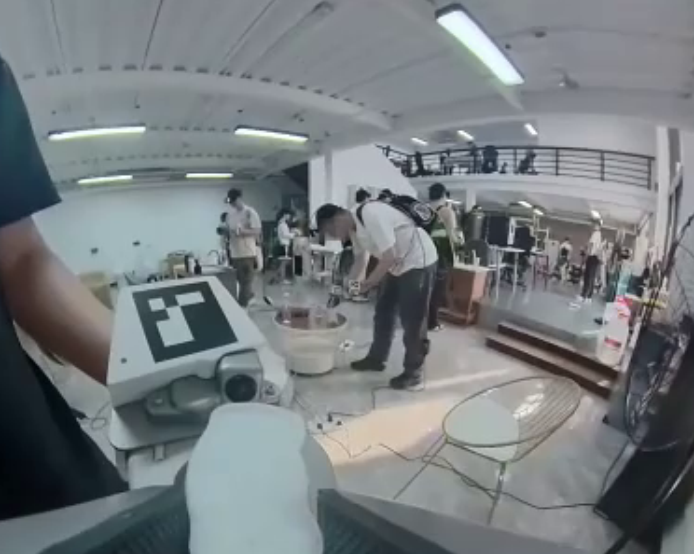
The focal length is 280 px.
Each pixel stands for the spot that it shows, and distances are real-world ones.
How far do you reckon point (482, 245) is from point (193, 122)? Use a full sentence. Measured in 3D, the distance from point (482, 245) to point (193, 122) is 473.4 centimeters.
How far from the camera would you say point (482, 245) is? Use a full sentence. From the viewpoint of this photo, point (482, 245) is 437.1 centimeters away.
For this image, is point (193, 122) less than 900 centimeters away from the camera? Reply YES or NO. YES.
